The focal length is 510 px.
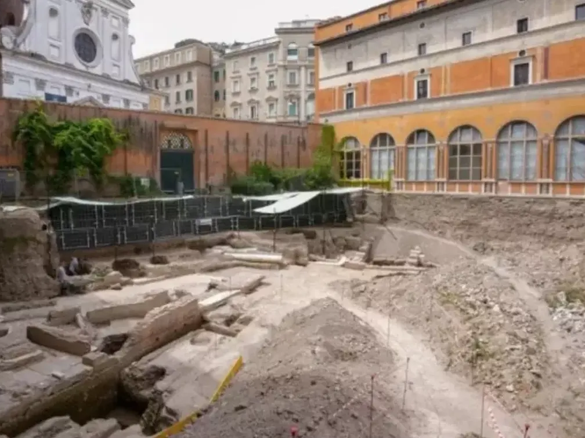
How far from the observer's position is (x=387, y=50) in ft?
102

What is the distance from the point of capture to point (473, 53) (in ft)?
89.7

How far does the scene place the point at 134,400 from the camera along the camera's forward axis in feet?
36.2

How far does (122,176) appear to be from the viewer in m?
24.6

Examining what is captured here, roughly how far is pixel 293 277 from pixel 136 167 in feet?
35.8

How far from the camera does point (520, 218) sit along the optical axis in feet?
81.5

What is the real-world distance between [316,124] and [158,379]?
84.7 feet

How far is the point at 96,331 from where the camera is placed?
508 inches

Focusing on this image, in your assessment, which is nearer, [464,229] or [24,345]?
[24,345]

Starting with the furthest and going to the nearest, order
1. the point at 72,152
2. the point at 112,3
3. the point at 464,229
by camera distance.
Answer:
the point at 112,3
the point at 464,229
the point at 72,152

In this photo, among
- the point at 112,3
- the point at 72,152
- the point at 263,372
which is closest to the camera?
the point at 263,372

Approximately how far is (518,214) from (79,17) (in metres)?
30.1

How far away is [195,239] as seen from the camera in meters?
23.0

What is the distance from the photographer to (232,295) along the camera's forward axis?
16.8 meters

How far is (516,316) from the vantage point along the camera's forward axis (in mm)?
13290

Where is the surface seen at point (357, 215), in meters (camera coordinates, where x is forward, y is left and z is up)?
(30.17, -3.74, 0.19)

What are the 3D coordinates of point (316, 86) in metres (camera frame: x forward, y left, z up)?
(35.65, -1.63, 9.17)

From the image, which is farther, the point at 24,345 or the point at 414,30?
the point at 414,30

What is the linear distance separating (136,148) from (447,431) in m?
21.0

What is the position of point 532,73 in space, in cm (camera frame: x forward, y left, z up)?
(2526, -1144, 696)

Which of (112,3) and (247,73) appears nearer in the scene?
(112,3)

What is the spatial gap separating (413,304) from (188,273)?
8.82 metres

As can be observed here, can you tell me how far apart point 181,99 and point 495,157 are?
136ft
